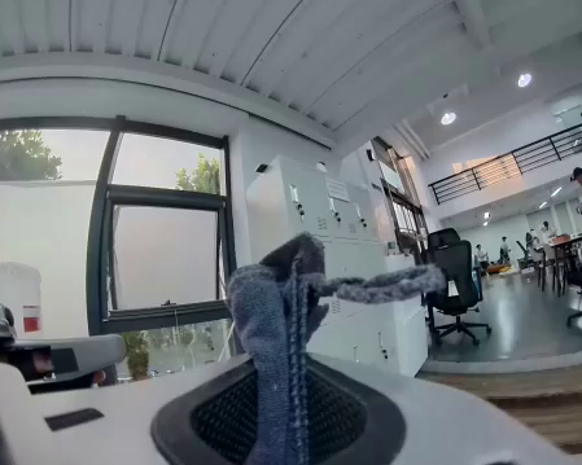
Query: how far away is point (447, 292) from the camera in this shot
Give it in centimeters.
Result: About 167.1 centimeters from the camera.
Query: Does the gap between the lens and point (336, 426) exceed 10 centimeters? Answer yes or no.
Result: No
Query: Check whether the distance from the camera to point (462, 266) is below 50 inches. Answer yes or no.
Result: No
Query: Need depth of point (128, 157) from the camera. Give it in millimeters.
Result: It's about 1253 millimeters away.
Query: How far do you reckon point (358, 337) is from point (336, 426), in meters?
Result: That's roughly 1.128 meters.
